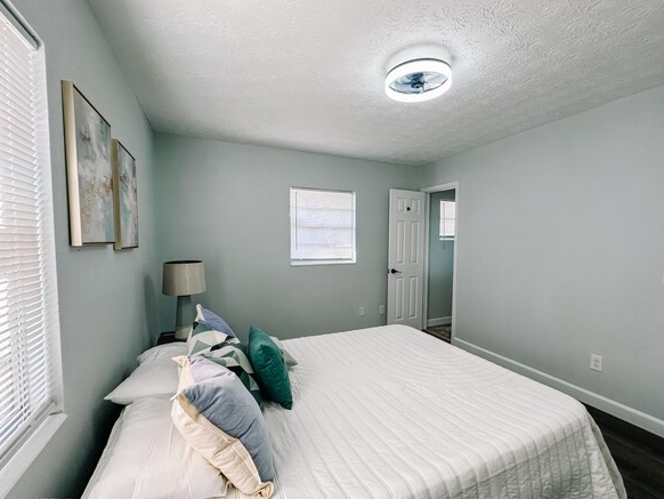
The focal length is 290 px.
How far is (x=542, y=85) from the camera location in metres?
2.03

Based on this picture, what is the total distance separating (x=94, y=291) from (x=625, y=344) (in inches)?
138

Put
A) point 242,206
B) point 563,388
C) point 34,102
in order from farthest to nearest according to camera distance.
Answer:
point 242,206
point 563,388
point 34,102

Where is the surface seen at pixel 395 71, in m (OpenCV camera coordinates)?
(0.38, -1.04, 1.73)

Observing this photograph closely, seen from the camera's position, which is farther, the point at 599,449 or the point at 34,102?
the point at 599,449

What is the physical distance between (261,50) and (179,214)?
2068 millimetres

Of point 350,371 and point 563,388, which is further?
point 563,388

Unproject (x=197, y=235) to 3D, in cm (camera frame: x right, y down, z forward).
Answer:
(-146, -14, 326)

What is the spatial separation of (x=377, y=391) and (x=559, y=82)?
2386 millimetres

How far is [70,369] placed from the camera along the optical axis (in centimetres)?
108

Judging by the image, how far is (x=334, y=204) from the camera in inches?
154

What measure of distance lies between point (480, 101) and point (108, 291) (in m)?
2.80

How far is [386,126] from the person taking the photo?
280 centimetres

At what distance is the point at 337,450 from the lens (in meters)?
1.17

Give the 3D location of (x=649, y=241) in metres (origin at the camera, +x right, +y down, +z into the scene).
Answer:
(2.34, -0.06, 2.07)

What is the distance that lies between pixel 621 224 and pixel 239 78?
3052 mm

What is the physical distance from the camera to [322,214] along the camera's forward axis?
3.85 meters

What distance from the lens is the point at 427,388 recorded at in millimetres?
1618

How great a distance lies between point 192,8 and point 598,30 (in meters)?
2.02

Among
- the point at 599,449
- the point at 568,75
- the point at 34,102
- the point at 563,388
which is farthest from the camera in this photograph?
the point at 563,388

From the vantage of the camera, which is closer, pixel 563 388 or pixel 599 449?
pixel 599 449

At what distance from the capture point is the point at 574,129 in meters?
2.51

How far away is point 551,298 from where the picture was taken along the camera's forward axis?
269 cm
